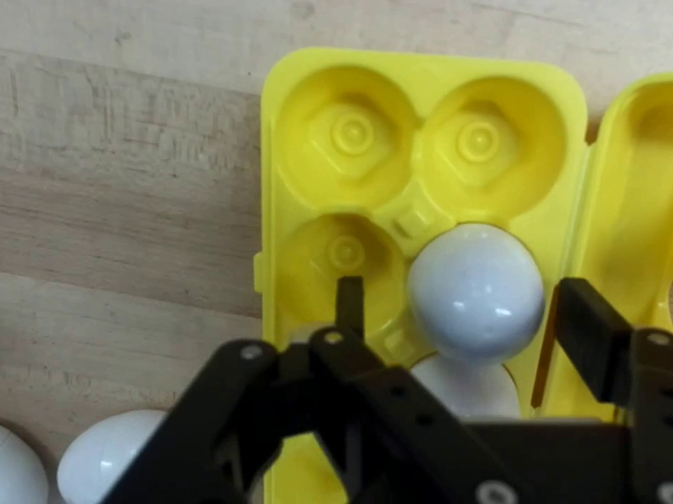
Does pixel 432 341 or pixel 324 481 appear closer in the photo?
pixel 432 341

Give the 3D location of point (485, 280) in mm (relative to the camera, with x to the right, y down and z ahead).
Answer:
(46, 9, 155)

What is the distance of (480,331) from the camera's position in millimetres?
153

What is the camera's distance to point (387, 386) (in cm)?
9.5

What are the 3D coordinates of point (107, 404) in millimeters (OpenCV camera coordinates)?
(-108, 72, 250)

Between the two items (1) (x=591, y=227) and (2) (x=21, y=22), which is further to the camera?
(2) (x=21, y=22)

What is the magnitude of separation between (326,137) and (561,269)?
0.09m

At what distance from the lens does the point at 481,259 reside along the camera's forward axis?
0.16 m

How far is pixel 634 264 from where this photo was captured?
19.0cm

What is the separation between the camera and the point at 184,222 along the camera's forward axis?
0.702 feet

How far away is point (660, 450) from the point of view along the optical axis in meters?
0.08

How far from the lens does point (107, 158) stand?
0.21 metres

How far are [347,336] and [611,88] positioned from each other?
135mm

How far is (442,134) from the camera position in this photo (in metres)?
0.17

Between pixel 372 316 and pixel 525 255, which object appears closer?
pixel 525 255

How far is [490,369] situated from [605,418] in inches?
2.66

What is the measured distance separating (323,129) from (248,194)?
4.8cm
